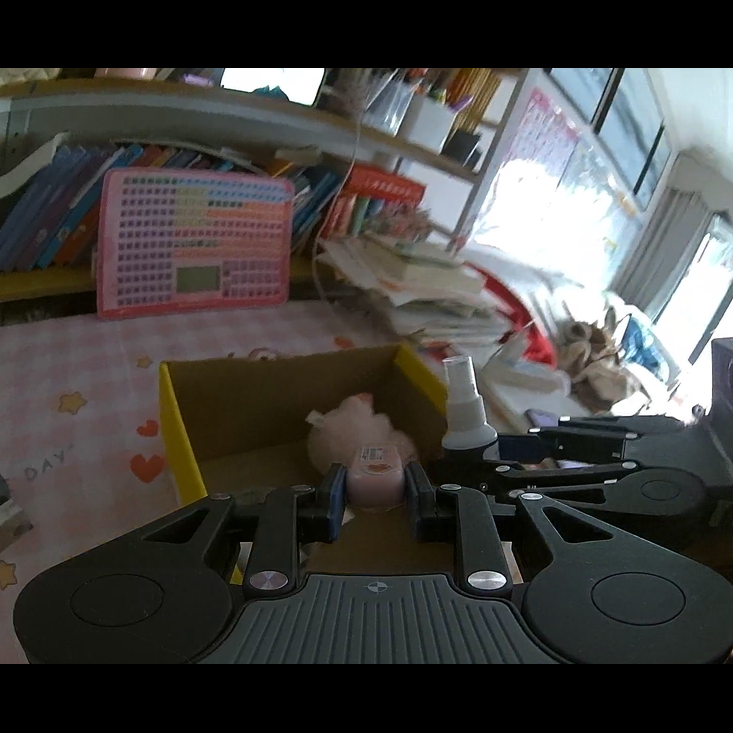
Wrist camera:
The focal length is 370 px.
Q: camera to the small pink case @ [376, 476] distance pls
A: 4.6in
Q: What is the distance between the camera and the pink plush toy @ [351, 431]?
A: 12.7in
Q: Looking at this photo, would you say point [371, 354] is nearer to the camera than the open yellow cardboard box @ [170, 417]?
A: No
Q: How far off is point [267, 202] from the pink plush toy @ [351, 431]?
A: 16.8in
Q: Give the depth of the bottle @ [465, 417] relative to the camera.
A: 7.7in
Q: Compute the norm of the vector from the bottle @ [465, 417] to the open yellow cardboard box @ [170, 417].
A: 7.4in
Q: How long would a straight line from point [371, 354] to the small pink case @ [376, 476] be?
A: 9.9in
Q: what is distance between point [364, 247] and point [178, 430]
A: 23.0in
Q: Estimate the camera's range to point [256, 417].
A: 12.7in
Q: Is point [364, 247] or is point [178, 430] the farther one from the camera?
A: Point [364, 247]
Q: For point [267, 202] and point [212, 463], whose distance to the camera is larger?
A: Point [267, 202]
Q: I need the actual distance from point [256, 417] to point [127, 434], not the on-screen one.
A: 5.5in
